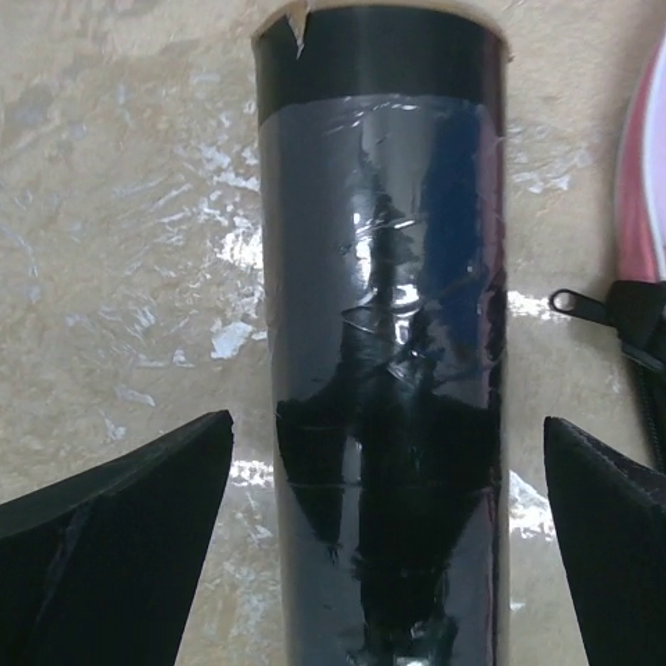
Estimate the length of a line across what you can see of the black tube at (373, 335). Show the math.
True size: about 5.9 cm
Edges: (269, 336), (503, 335)
Apparent size = sqrt((503 - 269)^2 + (336 - 335)^2) = 234 px
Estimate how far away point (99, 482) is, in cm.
9.4
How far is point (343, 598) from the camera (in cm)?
13.2
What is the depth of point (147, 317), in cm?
18.3
